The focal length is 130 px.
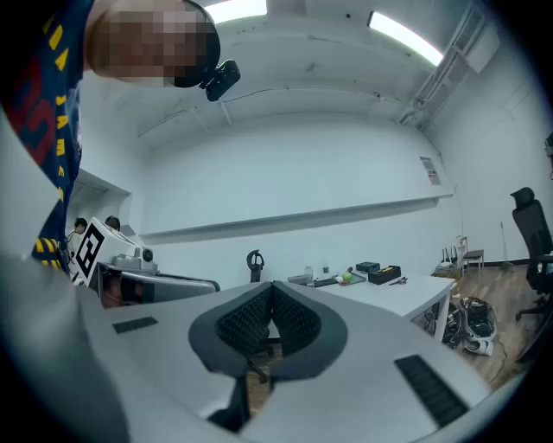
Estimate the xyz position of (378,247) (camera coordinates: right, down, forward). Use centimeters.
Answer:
(125.8, 35.5, 133.5)

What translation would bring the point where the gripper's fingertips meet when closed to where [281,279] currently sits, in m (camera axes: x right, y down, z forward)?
(0.076, 0.616, 1.245)

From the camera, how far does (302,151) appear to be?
1516 millimetres

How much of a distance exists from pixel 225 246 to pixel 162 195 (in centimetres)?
122.7

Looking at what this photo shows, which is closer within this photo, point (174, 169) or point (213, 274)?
point (213, 274)

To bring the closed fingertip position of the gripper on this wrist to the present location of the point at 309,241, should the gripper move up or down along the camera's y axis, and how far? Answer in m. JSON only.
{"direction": "down", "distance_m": 0.214}

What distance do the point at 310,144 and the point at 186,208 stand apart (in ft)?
5.894

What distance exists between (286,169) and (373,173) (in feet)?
3.729

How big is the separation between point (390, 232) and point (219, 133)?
2780mm

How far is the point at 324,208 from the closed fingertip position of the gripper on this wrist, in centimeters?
135.3

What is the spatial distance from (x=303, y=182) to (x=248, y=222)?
30.33 inches

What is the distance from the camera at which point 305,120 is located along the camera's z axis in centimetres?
164.0

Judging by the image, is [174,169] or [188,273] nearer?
[188,273]

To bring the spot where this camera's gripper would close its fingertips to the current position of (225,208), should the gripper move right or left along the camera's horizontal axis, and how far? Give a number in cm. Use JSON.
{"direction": "left", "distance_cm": 54.7}

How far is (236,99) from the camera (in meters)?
1.376

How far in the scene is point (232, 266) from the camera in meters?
1.415

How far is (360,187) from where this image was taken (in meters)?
1.369

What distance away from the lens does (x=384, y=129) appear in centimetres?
156.2

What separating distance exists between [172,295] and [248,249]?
1.398 meters

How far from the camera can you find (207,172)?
60.87 inches

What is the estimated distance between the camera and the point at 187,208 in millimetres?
1461

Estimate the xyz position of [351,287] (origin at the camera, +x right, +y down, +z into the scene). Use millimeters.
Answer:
(600, 549, 872)

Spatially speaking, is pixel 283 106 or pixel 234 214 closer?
pixel 234 214

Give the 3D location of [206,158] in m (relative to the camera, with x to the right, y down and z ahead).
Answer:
(-0.940, -0.818, 1.599)

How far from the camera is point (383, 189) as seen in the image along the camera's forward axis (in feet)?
4.412
